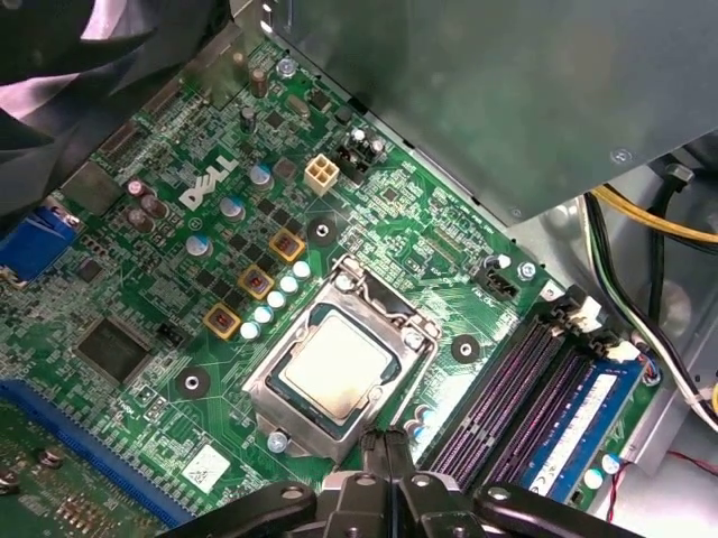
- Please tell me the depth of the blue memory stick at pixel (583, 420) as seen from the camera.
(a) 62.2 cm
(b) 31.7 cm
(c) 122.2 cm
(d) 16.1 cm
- d
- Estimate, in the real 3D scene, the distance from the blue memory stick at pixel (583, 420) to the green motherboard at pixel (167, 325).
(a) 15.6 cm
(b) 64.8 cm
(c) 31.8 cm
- a
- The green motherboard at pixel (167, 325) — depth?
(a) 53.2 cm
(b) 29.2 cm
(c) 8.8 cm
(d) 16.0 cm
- d
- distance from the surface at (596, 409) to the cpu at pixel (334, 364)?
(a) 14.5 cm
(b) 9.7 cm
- b
